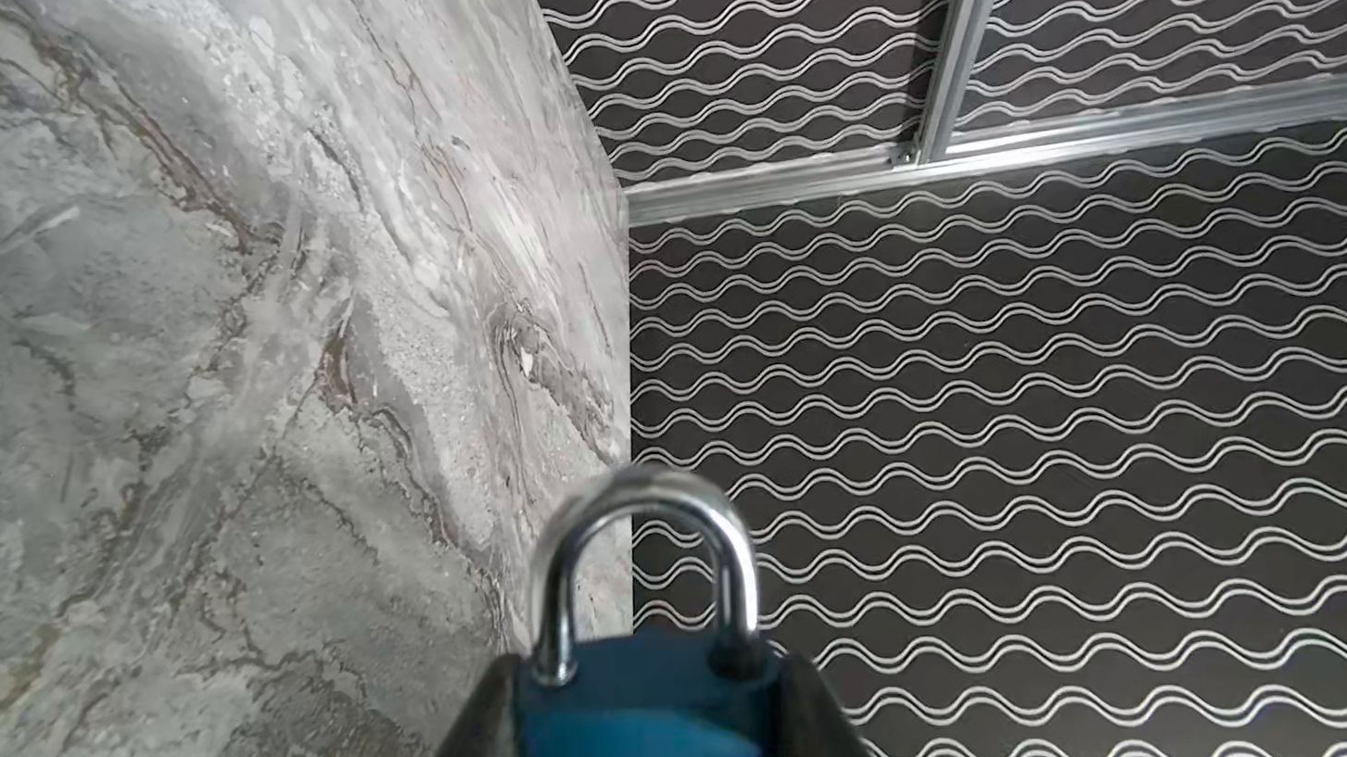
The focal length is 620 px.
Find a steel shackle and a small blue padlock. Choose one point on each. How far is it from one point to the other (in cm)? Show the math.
Steel shackle: pixel (640, 488), depth ~ 8.1 cm
Small blue padlock: pixel (646, 725), depth ~ 8.1 cm
Difference across the image ~ 2.9 cm
Depth difference = 8.1 - 8.1 = 0.0 cm
Total distance = sqrt(difference across the image**2 + depth difference**2) = sqrt(2.9**2 + 0.0**2) = 2.9 cm
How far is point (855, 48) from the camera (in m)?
0.666
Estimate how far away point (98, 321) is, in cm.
16.7
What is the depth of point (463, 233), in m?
0.374
